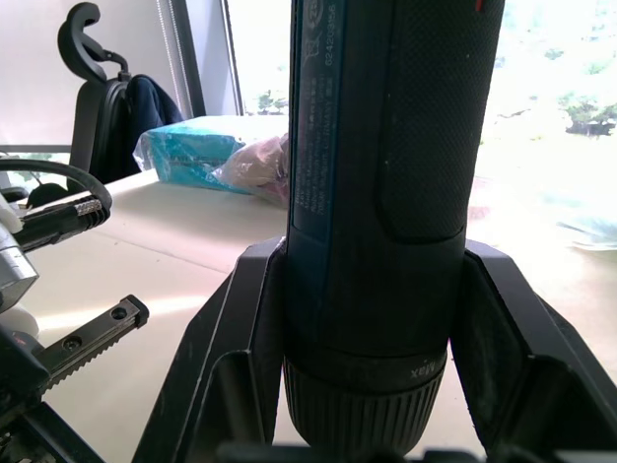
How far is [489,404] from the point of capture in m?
0.066

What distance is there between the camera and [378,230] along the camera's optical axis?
6.6 centimetres

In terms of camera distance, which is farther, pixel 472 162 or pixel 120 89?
pixel 120 89

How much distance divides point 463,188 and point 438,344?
0.105 ft

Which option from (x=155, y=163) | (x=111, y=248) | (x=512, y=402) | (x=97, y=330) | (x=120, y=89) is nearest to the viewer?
(x=512, y=402)

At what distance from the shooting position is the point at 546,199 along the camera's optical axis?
16.54 inches

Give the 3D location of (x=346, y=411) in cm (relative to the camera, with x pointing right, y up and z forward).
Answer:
(0.8, -3.7, 8.0)

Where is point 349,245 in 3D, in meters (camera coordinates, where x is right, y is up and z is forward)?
(0.007, -0.002, 0.068)

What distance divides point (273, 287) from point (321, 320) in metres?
0.011

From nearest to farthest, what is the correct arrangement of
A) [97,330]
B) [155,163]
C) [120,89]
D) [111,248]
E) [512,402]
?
[512,402] < [97,330] < [111,248] < [155,163] < [120,89]

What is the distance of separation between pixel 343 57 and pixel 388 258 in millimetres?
34

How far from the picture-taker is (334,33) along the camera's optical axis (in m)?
0.060

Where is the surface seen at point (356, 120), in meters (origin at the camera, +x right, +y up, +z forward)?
(0.008, 0.018, 0.062)

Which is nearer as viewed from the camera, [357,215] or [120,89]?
[357,215]

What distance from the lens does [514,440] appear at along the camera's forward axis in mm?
63

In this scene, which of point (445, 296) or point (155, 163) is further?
point (155, 163)

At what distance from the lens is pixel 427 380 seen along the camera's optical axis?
0.079 m

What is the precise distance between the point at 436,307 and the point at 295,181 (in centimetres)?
3.6

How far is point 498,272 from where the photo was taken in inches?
2.78

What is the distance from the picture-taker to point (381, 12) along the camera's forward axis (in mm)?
57

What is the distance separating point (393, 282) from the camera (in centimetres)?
6.9

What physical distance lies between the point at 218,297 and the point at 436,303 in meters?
0.041

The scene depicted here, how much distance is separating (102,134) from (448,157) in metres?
0.982
